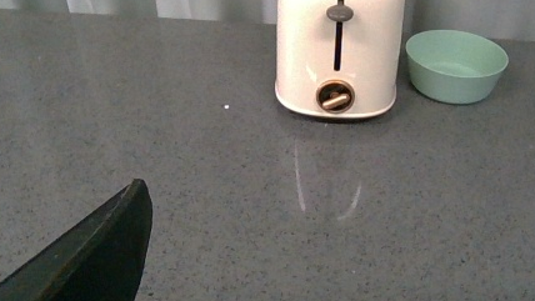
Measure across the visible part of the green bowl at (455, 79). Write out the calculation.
True span ≈ 11.4 cm
Edge pixels: (409, 66), (505, 66)
Apparent span = 505 − 409 = 96 px
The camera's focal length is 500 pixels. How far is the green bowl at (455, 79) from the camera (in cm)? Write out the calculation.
Depth = focal length × true span / apparent span = 500 × 11.4 / 96 = 59.4 cm
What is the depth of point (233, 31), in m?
0.76
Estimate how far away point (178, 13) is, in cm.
78.1
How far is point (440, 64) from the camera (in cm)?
65.4
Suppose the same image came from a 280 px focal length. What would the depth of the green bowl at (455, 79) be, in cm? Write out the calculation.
Depth = focal length × true span / apparent span = 280 × 11.4 / 96 = 33.2 cm
